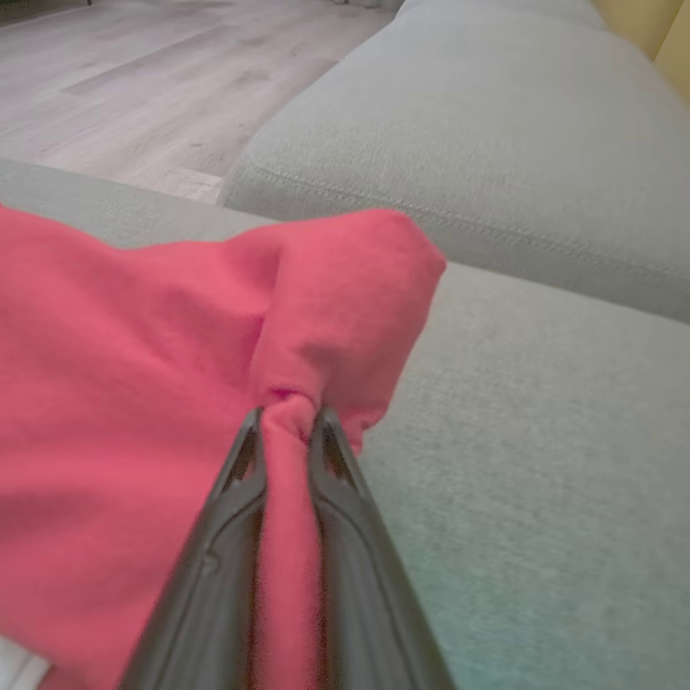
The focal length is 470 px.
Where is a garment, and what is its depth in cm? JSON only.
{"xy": [0, 384], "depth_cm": 12.0}
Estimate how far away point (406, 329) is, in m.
0.109
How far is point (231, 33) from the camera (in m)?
2.119
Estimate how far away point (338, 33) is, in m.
2.273
